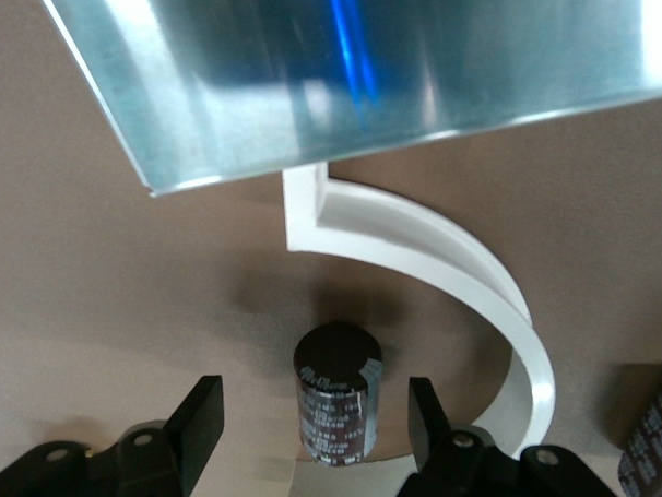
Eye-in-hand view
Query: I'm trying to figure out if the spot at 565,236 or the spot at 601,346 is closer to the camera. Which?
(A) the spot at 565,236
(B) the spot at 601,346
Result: A
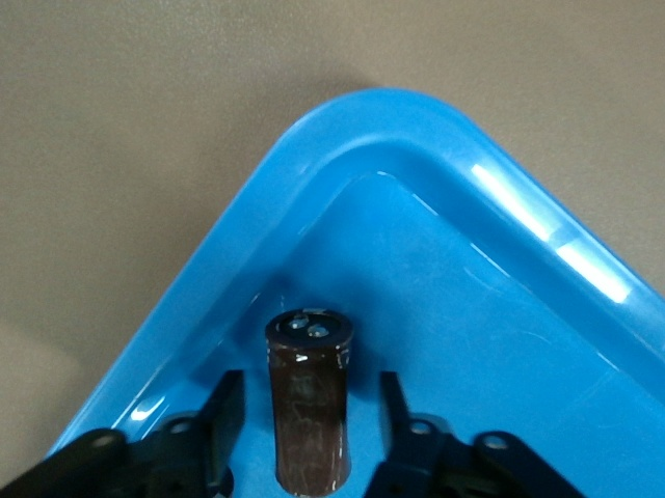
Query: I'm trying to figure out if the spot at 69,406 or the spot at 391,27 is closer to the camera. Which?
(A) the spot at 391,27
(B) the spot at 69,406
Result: A
